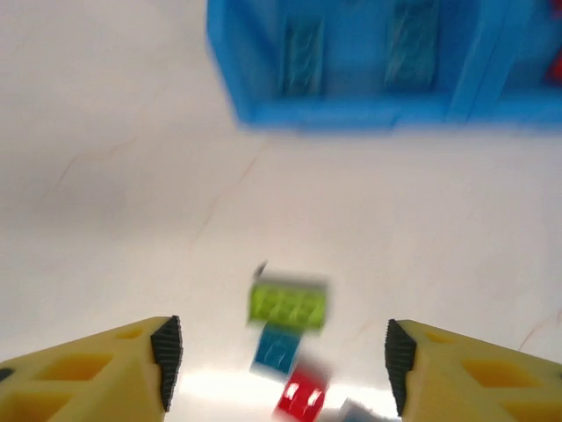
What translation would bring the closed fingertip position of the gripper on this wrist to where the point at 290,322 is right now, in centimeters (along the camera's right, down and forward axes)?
(0.8, 5.7, 18.8)

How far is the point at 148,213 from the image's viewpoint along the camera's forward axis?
0.33 meters

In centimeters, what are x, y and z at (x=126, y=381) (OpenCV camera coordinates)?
(-2.9, 3.2, 6.4)

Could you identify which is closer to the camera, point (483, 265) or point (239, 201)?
point (483, 265)

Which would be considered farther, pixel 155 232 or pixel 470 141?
pixel 155 232

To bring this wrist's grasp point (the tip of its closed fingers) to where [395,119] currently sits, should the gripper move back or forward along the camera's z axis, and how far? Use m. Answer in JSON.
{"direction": "forward", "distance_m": 0.133}

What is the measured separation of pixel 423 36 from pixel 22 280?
1.444 feet

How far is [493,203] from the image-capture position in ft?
0.85

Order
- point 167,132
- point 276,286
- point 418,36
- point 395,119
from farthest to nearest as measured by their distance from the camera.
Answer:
point 167,132, point 276,286, point 418,36, point 395,119

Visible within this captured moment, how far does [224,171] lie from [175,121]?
0.07m

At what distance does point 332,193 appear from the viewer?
28.8 cm

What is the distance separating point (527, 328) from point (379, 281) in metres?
0.11

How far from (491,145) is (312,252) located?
0.16 meters

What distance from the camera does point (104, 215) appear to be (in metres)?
0.34

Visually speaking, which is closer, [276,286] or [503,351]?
[503,351]

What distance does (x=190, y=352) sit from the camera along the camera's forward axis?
0.32 metres

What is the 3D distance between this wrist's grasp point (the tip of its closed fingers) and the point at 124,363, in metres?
0.04

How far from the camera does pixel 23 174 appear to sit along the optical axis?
360mm

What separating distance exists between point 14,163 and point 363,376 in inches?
15.96

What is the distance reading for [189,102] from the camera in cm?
31.7

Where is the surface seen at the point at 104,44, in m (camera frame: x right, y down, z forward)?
(-0.173, -0.164, 0.337)

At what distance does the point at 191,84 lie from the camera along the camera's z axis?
0.32 meters

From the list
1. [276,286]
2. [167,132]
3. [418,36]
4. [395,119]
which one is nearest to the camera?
[395,119]

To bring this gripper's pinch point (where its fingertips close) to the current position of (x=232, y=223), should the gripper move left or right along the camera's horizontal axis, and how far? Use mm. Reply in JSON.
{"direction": "left", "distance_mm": 43}

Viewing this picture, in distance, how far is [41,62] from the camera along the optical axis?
0.35m

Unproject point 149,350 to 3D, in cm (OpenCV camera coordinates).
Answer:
(-2.8, 3.0, 7.4)

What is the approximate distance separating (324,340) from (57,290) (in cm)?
27.4
